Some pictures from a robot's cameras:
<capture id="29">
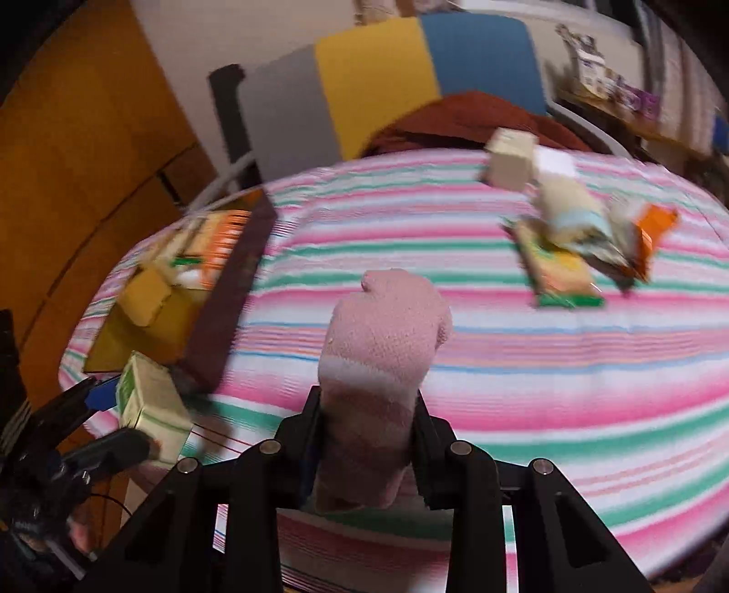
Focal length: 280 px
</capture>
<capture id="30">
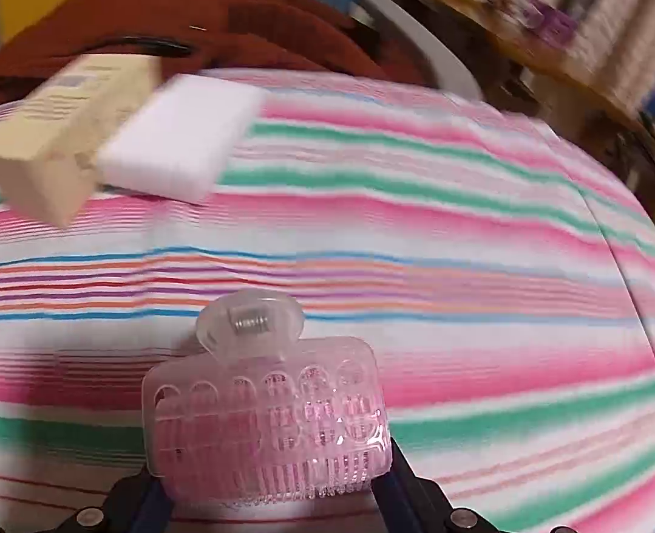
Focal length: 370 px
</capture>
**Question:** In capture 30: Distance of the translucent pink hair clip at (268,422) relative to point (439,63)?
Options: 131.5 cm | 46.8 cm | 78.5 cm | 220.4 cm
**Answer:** 46.8 cm

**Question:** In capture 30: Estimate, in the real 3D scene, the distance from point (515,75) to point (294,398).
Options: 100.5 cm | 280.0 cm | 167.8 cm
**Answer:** 100.5 cm

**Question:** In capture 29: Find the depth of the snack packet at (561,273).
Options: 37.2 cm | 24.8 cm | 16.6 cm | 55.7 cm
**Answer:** 16.6 cm

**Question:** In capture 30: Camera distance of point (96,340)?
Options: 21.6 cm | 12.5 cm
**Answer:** 12.5 cm

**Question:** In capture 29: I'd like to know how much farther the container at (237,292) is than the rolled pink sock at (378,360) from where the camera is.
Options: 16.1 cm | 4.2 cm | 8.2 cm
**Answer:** 16.1 cm

